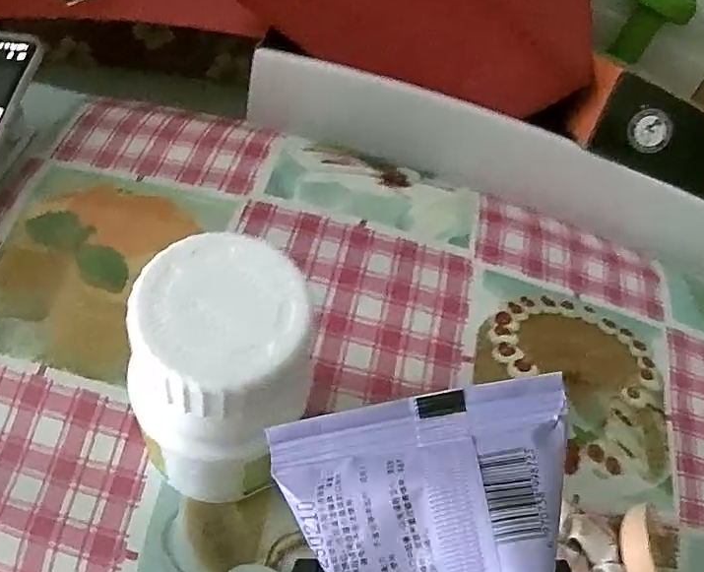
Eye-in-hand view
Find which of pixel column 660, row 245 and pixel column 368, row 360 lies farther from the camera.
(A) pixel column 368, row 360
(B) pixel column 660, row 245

(B) pixel column 660, row 245

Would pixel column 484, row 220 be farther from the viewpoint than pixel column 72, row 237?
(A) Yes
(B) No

(A) Yes

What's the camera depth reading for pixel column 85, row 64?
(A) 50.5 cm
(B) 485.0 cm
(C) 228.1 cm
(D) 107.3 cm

(A) 50.5 cm

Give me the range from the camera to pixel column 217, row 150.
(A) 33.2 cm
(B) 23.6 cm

(A) 33.2 cm

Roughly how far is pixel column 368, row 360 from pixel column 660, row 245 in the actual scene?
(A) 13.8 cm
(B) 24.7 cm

(B) 24.7 cm

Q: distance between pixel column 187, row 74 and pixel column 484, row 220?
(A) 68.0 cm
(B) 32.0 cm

(B) 32.0 cm

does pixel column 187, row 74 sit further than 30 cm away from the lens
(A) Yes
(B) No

(A) Yes

